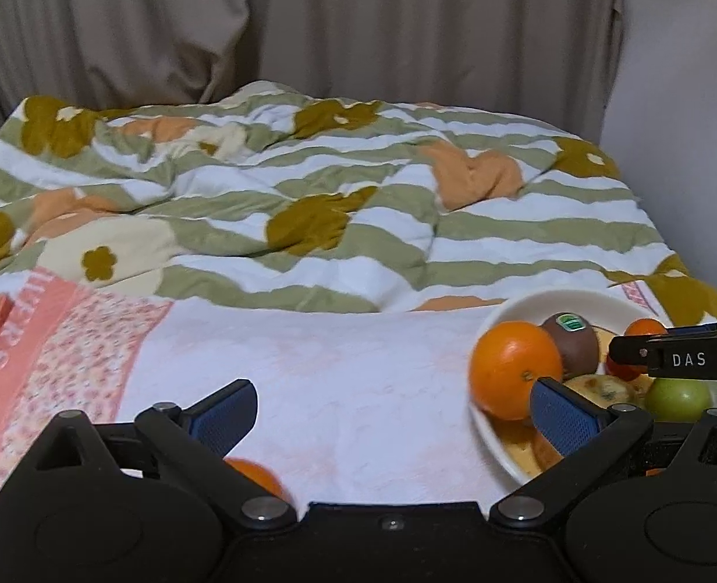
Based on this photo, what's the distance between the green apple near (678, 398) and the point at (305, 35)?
about 129.1 cm

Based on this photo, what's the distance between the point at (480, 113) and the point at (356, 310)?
about 84.6 cm

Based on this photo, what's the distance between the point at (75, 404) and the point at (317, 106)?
about 100.7 cm

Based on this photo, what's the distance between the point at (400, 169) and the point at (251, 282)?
about 36.2 cm

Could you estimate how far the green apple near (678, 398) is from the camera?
about 23.1 cm

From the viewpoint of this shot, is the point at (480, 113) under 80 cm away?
no

